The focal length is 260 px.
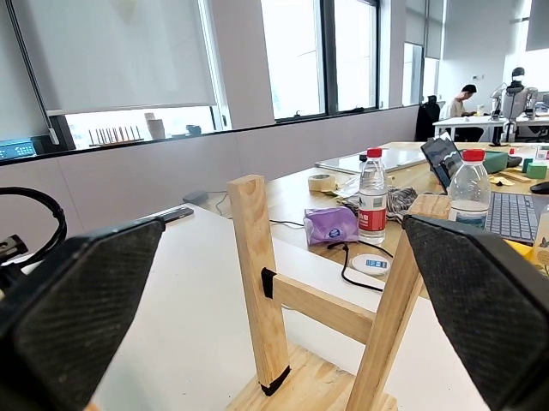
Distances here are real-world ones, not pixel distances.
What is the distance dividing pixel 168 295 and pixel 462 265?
19.89 inches

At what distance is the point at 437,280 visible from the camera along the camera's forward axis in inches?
3.10

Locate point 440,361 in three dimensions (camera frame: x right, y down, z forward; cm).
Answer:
(18.0, 17.0, 29.6)

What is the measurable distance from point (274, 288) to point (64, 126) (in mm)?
1862

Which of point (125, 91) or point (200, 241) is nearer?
point (200, 241)

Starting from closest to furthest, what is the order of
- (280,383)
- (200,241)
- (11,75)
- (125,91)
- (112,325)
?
1. (112,325)
2. (280,383)
3. (200,241)
4. (11,75)
5. (125,91)

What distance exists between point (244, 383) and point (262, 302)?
0.14m

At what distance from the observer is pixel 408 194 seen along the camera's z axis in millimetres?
765

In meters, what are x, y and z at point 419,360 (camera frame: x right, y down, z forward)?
(0.159, 0.171, 0.300)

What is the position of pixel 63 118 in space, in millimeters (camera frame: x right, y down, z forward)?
(-1246, -535, 1483)

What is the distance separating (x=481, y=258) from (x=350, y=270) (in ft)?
1.43

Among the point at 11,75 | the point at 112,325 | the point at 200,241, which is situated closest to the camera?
the point at 112,325

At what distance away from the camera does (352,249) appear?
1.854 ft

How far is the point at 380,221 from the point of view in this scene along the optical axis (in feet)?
1.92

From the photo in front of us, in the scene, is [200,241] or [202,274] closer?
[202,274]

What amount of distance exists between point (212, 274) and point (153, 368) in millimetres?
203

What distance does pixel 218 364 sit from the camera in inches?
13.11

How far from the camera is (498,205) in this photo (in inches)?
26.38

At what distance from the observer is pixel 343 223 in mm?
593

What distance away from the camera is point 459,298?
0.07m

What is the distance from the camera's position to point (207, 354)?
1.147 feet

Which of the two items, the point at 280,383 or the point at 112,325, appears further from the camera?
the point at 280,383

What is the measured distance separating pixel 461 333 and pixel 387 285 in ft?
0.29
